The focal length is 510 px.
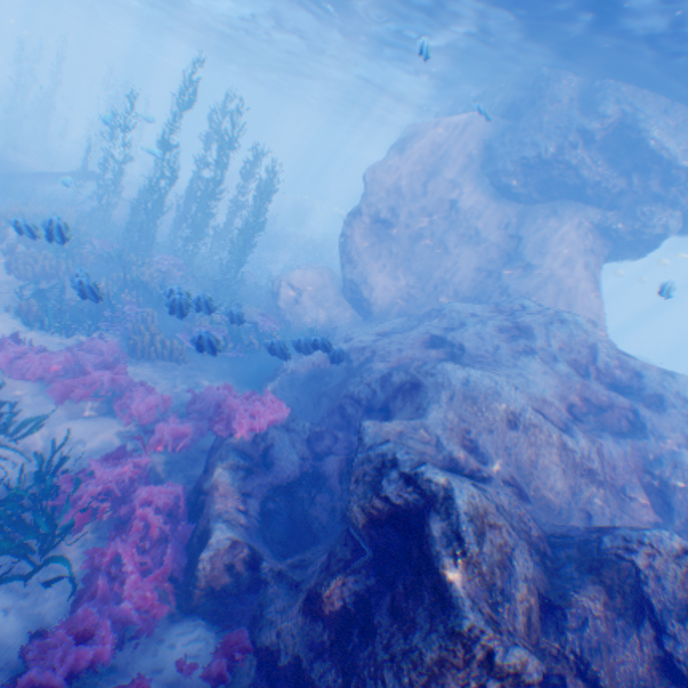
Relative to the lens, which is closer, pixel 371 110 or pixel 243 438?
pixel 243 438

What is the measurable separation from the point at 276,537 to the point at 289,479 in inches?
40.5

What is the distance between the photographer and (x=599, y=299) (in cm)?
1699

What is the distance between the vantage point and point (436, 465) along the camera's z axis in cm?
715

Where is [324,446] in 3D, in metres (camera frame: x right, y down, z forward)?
(-0.38, 1.84, 9.62)

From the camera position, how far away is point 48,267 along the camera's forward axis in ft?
50.8

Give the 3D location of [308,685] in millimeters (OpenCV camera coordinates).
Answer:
(-371, 3368, 5357)

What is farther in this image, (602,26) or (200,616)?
(602,26)

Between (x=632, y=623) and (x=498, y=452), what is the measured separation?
109 inches

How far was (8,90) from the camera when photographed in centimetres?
5007

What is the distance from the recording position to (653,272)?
262 feet

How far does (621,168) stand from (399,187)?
708 centimetres

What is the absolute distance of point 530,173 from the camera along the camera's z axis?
675 inches

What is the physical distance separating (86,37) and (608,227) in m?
76.7

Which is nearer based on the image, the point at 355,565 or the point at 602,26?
the point at 355,565

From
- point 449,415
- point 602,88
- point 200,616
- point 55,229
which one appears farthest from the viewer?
point 602,88

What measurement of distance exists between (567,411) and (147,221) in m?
14.9

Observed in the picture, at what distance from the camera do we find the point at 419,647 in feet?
15.6

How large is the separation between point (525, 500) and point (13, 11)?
9805 centimetres

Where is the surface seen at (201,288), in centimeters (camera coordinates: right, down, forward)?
(-562, -226, 1964)

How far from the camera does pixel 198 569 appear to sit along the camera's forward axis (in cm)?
708

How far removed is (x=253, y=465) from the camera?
8633 mm

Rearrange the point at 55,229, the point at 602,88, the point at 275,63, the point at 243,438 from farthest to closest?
the point at 275,63 → the point at 602,88 → the point at 55,229 → the point at 243,438
